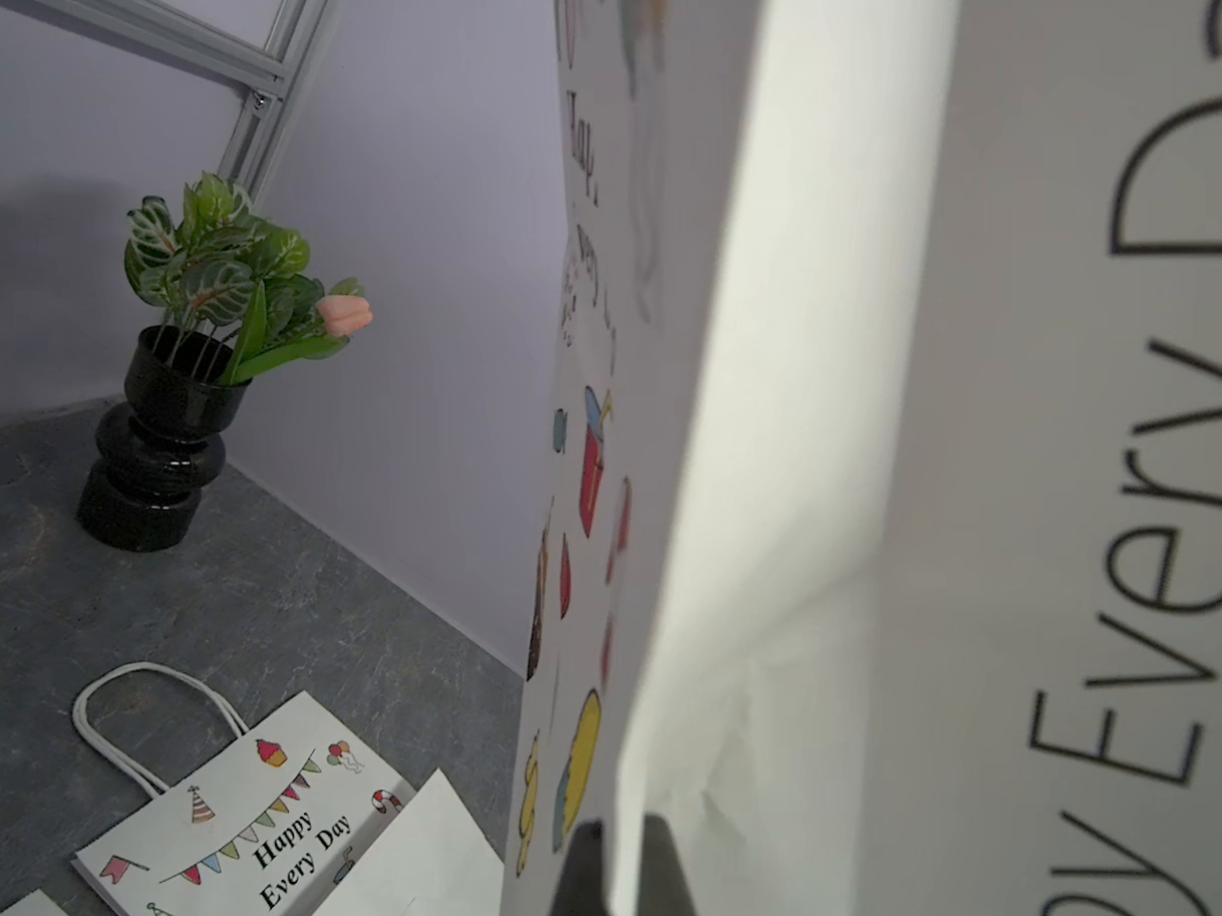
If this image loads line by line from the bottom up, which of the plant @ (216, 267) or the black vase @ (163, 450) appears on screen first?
the black vase

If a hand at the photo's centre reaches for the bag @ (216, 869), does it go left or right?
left

